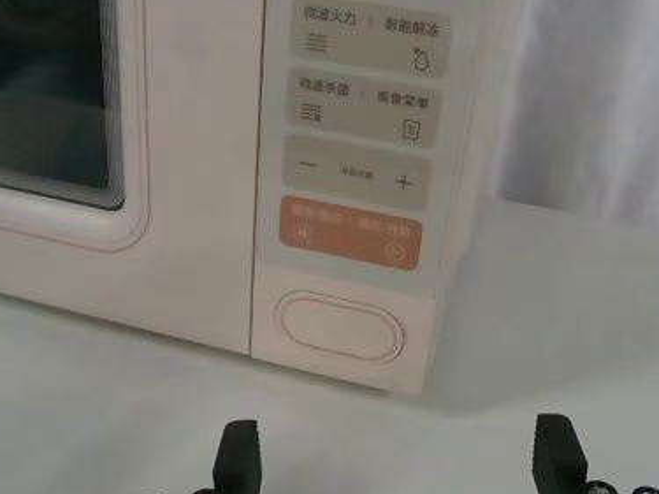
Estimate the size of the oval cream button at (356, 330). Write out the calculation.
Physical size ≈ 5.7 cm
Endpoints: (277, 312), (404, 342)
Size in the image = √((404 − 277)² + (342 − 312)²) = 130 px
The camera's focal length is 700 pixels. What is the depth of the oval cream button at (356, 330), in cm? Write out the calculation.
Depth = focal length × physical size / size in the image = 700 × 5.7 / 130 = 30.7 cm
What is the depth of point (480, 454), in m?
0.303
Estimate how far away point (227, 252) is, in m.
0.303
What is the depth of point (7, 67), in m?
0.301
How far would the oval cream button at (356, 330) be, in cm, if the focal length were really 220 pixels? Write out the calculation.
Depth = focal length × physical size / size in the image = 220 × 5.7 / 130 = 9.6 cm
